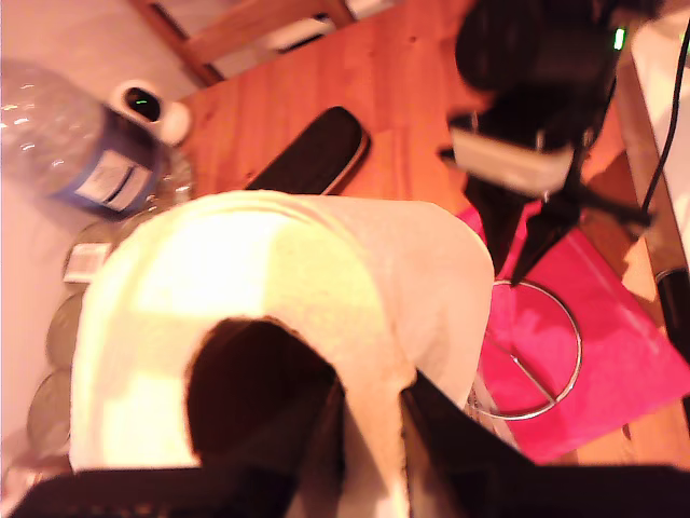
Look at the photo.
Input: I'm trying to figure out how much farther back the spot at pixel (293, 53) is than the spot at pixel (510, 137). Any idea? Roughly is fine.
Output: 19 inches
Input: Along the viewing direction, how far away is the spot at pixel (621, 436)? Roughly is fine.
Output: 16 inches
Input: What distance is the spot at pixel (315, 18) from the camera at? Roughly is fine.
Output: 33 inches
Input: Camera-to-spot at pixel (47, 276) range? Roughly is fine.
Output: 28 inches
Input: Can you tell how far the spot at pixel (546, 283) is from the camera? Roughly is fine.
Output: 19 inches
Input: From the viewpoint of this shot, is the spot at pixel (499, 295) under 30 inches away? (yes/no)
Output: Yes
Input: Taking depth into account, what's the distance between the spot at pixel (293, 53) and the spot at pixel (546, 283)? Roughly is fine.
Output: 21 inches
